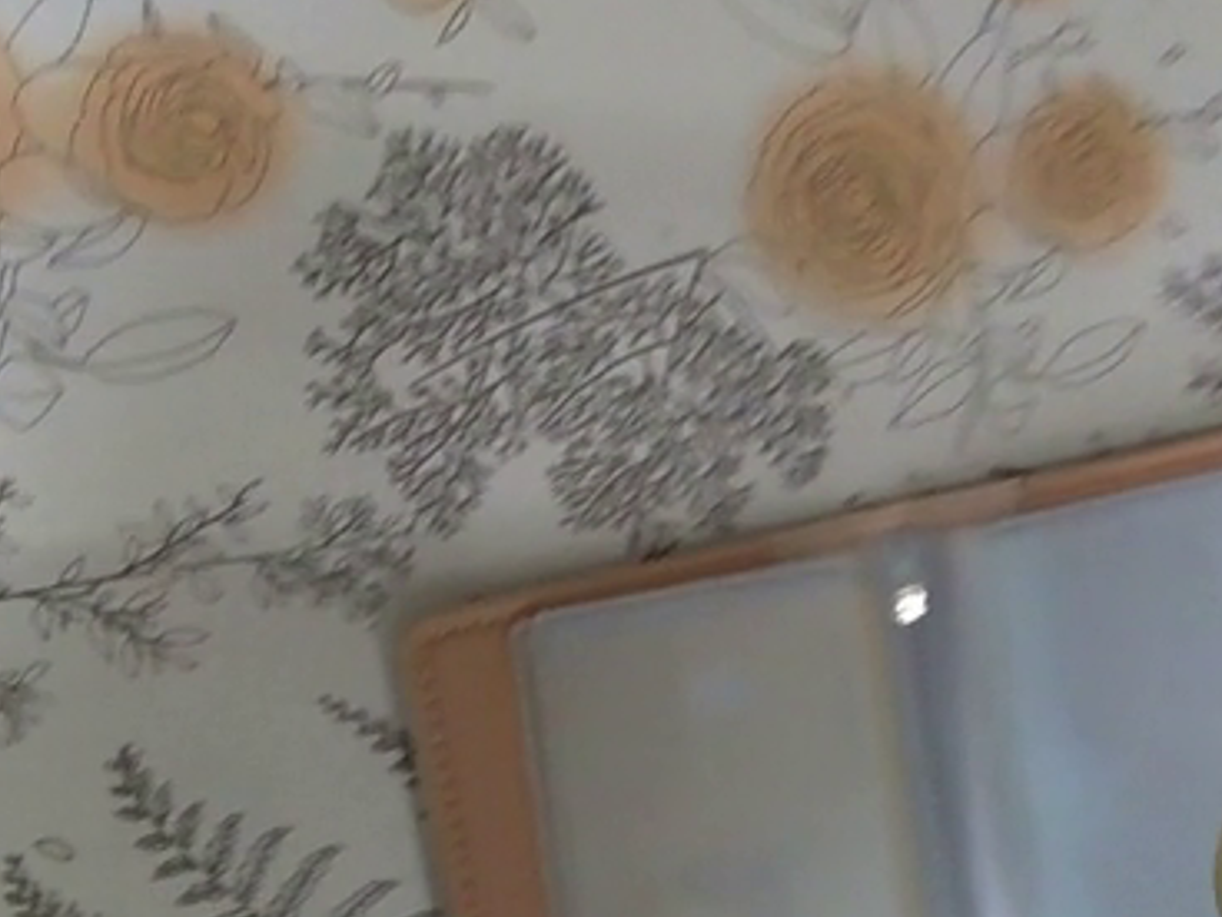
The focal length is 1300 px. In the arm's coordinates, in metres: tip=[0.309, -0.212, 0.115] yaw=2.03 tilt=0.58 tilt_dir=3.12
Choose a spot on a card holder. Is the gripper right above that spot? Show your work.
Card holder: pixel (821, 818)
Spot straight below the gripper: (377, 641)
Offset right in the image ≈ 0.069 m
Offset up in the image ≈ -0.032 m
Image right, in the arm's axes = (cos(yaw), sin(yaw)) = (cos(2.03), sin(2.03)) = (-0.443, 0.896)
Image up, in the arm's axes = (-sin(yaw), cos(yaw)) = (-0.896, -0.443)
Move = offset right * image right + offset up * image up = 0.069 * (-0.443, 0.896) + (-0.032) * (-0.896, -0.443) = (-0.002, 0.076) m
Target = tip + move = (0.309, -0.212) + (-0.002, 0.076) = (0.307, -0.136) m
Distance to move = sqrt((-0.002)^2 + 0.076^2) = 0.076 m
Lined up (within 0.02 m)? 0.076 >= 0.02, so no
